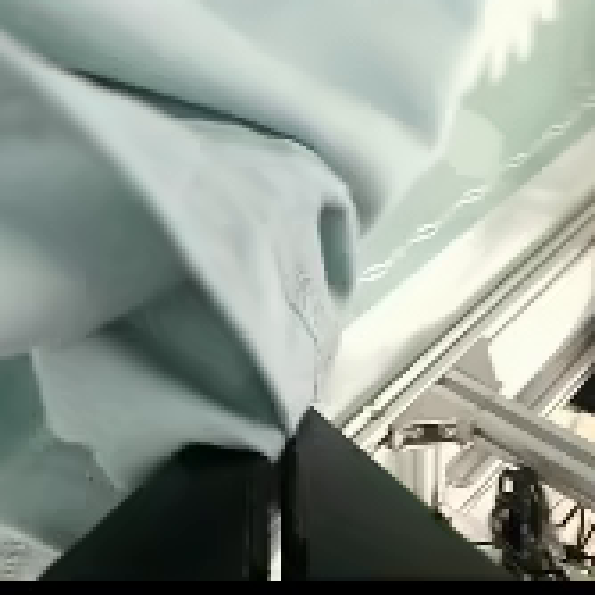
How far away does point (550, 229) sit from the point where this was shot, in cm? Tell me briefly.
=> Looks like 47.2 cm.
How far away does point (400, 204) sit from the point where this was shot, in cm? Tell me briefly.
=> Looks like 34.7 cm.
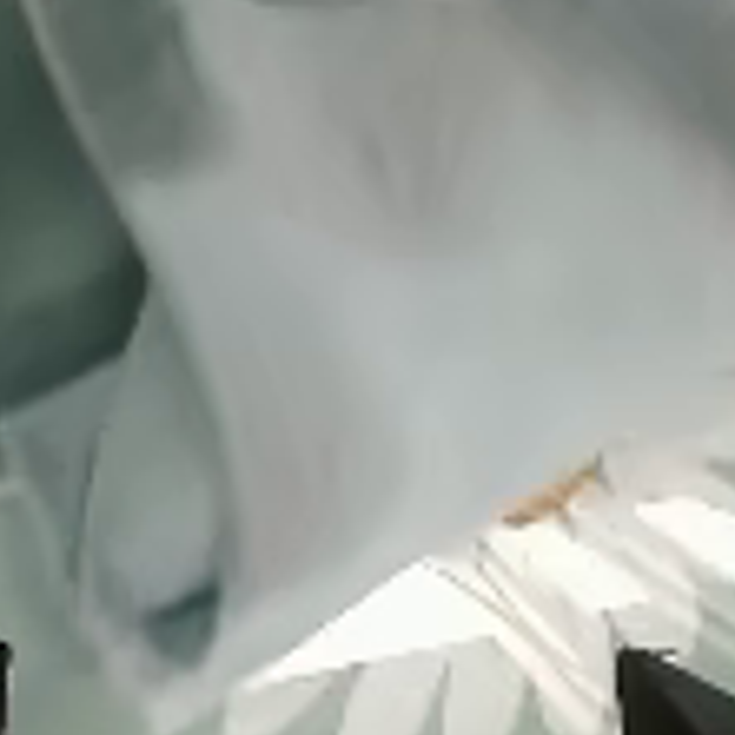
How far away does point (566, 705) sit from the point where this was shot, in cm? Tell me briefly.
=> Looks like 24.9 cm.
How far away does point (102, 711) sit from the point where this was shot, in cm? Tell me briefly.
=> Looks like 20.5 cm.
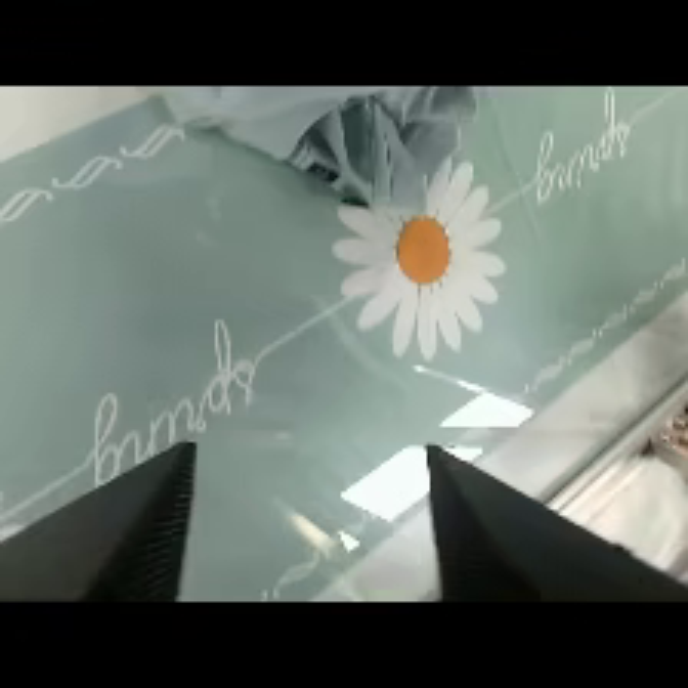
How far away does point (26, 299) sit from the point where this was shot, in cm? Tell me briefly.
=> Looks like 31.8 cm.
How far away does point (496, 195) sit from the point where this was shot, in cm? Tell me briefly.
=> Looks like 44.7 cm.
